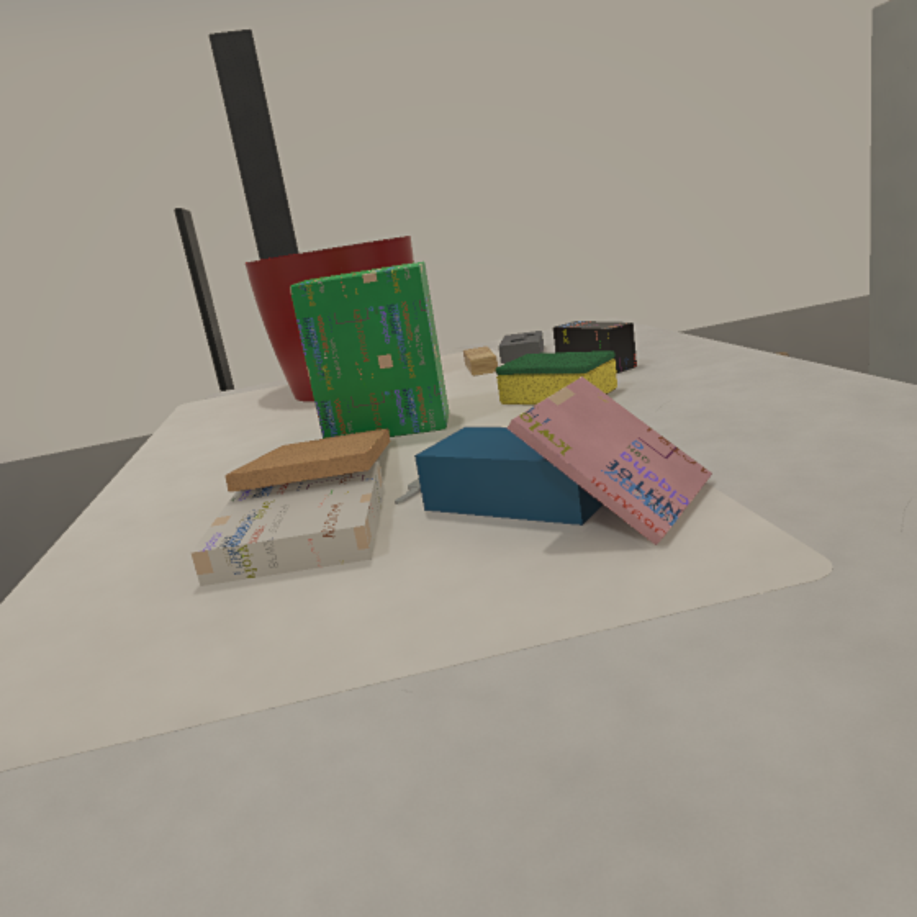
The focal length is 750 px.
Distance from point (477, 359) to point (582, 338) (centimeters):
12
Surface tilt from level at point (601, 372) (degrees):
89
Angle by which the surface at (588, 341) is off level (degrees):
90
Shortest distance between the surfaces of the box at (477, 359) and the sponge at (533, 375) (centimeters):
10
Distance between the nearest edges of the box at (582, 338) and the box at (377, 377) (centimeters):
16
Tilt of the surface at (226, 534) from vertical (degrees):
90
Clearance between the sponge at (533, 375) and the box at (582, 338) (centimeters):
5
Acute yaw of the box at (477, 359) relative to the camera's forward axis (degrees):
3
